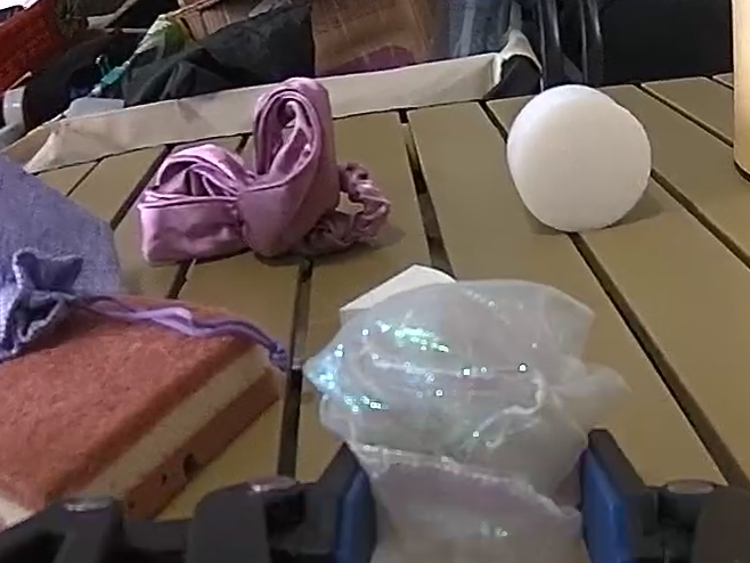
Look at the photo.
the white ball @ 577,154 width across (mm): 65
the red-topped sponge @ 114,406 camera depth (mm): 210
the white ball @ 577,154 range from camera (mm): 362
